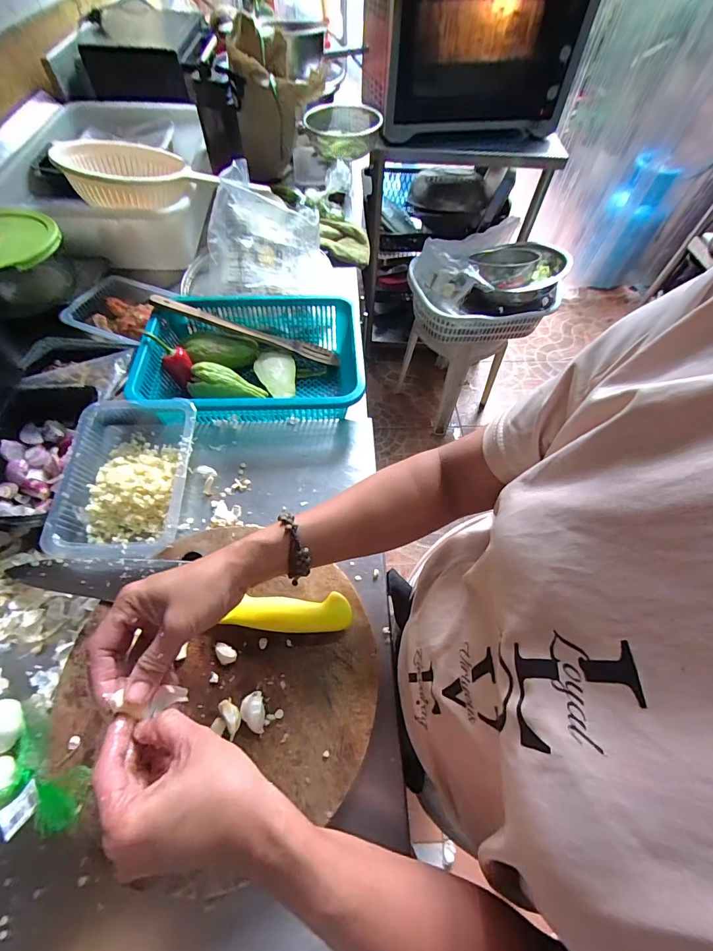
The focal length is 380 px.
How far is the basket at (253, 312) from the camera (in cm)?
58.8
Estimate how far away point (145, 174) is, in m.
0.640
